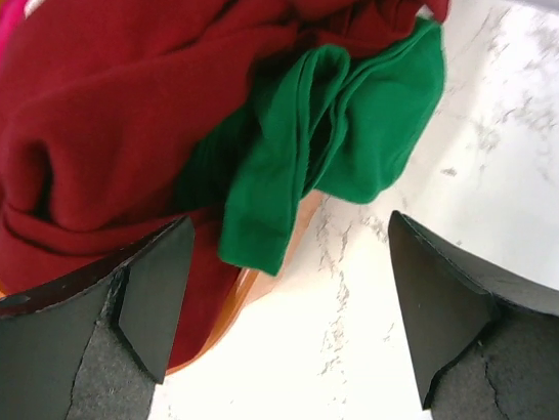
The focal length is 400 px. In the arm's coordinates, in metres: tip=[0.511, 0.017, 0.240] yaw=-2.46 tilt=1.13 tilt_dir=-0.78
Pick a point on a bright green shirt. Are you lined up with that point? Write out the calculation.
Bright green shirt: pixel (339, 132)
Going straight down, the gripper lands at: (348, 253)
Error right in the image ≈ 0.017 m, after correcting for the viewing angle (in raw pixels, the point is left of the landing spot)
Error up in the image ≈ 0.044 m
Image right, in the arm's axes = (cos(yaw), sin(yaw)) = (cos(-2.46), sin(-2.46)) = (-0.777, -0.630)
Image up, in the arm's axes = (-sin(yaw), cos(yaw)) = (0.630, -0.777)
Move = error right · image right + error up · image up = 0.017 · (-0.777, -0.630) + 0.044 · (0.630, -0.777) = (0.015, -0.045) m
New position = tip + move = (0.511, 0.017) + (0.015, -0.045) = (0.526, -0.028) m
Distance to move = √(0.015² + (-0.045)²) = 0.047 m
Lined up (within 0.02 m)? 0.047 ≥ 0.02, so no
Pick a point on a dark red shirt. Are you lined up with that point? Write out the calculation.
Dark red shirt: pixel (123, 81)
Going straight down, the gripper lands at: (348, 253)
Error right in the image ≈ -0.044 m
Error up in the image ≈ 0.044 m
Image right, in the arm's axes = (cos(yaw), sin(yaw)) = (cos(-2.46), sin(-2.46)) = (-0.777, -0.630)
Image up, in the arm's axes = (-sin(yaw), cos(yaw)) = (0.630, -0.777)
Move = error right · image right + error up · image up = -0.044 · (-0.777, -0.630) + 0.044 · (0.630, -0.777) = (0.062, -0.006) m
New position = tip + move = (0.511, 0.017) + (0.062, -0.006) = (0.573, 0.011) m
Distance to move = √(0.062² + (-0.006)²) = 0.062 m
Lined up (within 0.02 m)? 0.062 ≥ 0.02, so no
